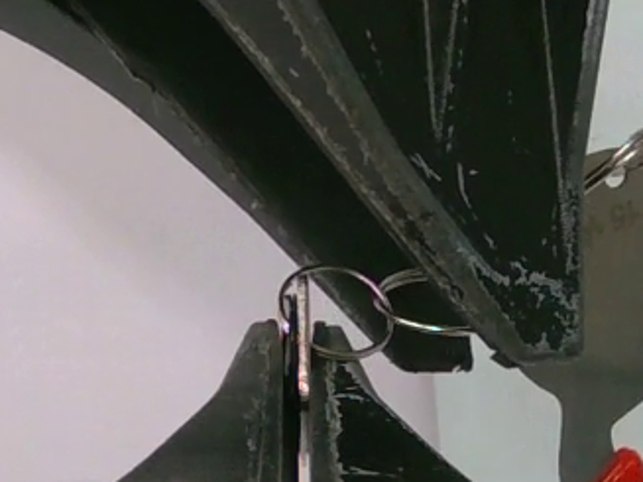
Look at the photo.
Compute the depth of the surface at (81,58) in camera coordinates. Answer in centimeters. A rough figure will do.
The camera is 13 cm from the surface at (81,58).

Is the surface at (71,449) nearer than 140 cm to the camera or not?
Yes

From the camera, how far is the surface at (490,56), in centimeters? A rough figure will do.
12 cm or so.

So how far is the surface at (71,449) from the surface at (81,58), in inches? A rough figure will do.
It comes to 21 in.

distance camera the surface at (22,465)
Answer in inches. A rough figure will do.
Its depth is about 24 in.

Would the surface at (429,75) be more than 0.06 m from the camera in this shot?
Yes

